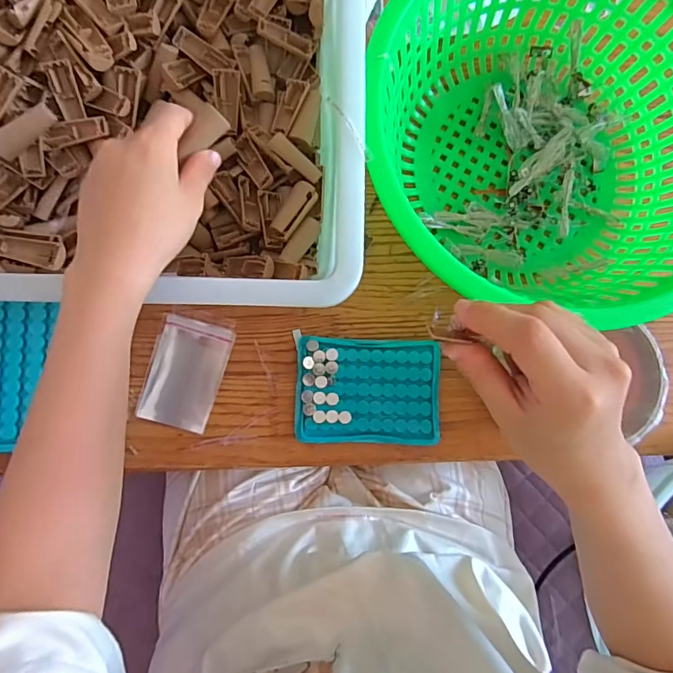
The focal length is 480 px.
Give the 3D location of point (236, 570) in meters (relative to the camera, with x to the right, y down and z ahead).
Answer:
(-0.086, 0.202, 0.426)

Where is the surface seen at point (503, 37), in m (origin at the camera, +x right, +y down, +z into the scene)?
(0.165, -0.295, 0.457)

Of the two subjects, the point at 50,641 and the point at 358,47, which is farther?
the point at 358,47

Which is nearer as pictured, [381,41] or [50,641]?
[50,641]

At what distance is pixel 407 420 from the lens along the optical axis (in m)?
0.437

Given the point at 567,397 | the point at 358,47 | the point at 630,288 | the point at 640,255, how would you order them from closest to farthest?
the point at 567,397 → the point at 358,47 → the point at 630,288 → the point at 640,255

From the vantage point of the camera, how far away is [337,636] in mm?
351

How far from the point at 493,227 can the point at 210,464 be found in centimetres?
34.4

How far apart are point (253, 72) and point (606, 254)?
1.226 feet

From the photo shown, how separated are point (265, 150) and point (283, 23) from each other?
0.400 feet

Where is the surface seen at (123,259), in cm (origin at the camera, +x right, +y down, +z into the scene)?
(-12.2, -4.5, 27.6)

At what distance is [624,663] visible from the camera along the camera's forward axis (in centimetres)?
30.6

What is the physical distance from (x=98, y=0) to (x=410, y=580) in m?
0.512

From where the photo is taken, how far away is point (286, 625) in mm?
366

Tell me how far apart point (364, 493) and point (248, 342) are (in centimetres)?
18.5

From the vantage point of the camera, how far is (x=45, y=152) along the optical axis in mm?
382

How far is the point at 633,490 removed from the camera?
0.253 metres

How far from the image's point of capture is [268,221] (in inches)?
16.01

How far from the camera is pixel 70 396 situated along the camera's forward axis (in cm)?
27.5

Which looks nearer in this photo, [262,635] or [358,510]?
[262,635]

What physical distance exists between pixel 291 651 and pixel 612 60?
0.587 m

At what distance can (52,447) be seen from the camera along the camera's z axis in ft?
0.893

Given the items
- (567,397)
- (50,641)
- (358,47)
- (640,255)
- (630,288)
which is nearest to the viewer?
(567,397)
